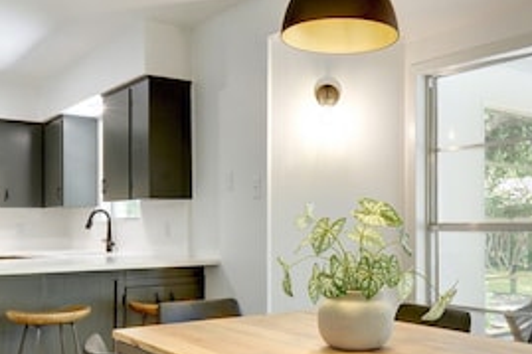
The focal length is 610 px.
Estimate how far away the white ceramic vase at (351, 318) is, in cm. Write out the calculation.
Edges: (316, 322), (394, 322)
Actual span ≈ 23.5 cm
Apparent span = 394 − 316 = 78 px
Distance = focal length × actual span ÷ apparent span = 610 × 23.5 ÷ 78 = 183.8 cm
